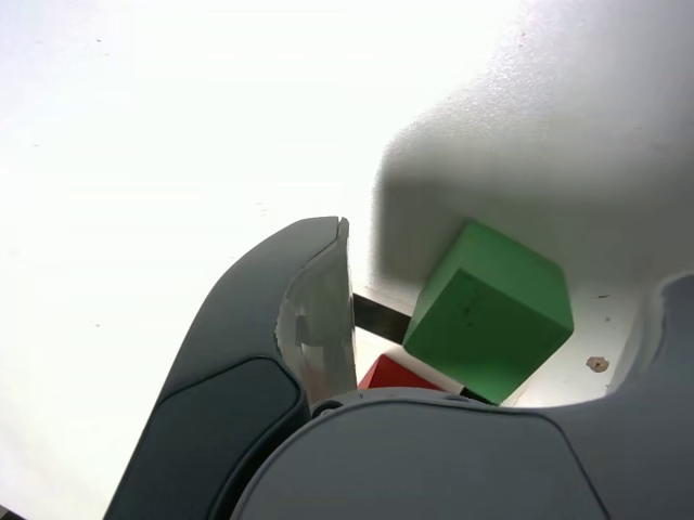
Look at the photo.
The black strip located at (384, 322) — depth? 197 mm
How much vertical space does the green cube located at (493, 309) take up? 41 mm
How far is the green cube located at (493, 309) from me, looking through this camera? 129 mm
